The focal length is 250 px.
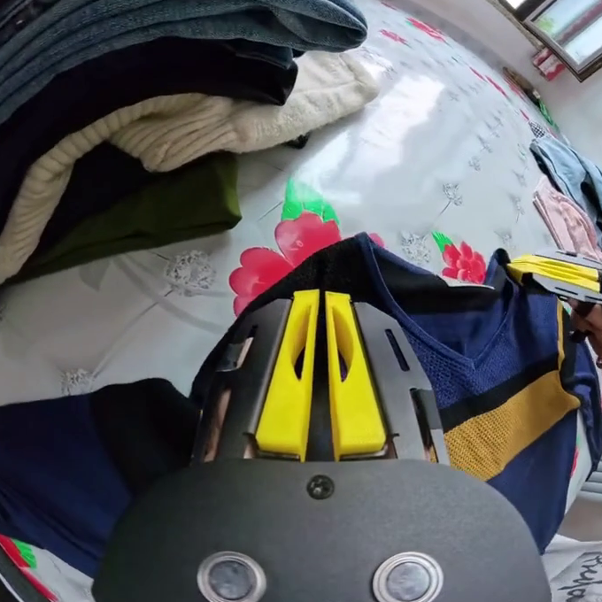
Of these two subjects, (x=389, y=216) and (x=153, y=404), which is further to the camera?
(x=389, y=216)

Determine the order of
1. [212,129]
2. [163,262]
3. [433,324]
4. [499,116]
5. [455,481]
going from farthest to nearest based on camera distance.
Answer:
1. [499,116]
2. [433,324]
3. [163,262]
4. [212,129]
5. [455,481]

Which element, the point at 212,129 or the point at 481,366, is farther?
the point at 481,366

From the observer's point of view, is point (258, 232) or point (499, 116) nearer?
point (258, 232)

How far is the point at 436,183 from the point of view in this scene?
0.281m

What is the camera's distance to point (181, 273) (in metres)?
0.182

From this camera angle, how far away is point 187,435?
0.487 feet

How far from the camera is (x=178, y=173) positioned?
17.0 cm

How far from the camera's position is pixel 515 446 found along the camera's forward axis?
20.8 centimetres

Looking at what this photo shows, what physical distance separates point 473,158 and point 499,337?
32.3 centimetres

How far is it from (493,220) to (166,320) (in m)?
0.440

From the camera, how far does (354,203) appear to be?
23.6 centimetres

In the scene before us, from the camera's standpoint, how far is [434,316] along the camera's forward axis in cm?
22.3

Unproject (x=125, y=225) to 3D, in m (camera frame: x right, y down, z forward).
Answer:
(-0.138, -0.057, 0.163)

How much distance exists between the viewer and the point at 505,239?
299 millimetres

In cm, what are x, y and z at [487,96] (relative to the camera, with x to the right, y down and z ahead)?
(60.9, -69.0, 50.5)

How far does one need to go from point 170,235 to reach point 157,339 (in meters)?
0.080

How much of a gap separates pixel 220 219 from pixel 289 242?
0.197 ft

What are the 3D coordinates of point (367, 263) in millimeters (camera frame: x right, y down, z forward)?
(57, -32, 207)

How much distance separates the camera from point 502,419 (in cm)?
21.3

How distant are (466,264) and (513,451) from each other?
254 mm

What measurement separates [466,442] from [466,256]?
21.8 cm

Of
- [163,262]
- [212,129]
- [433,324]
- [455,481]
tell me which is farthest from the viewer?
[433,324]
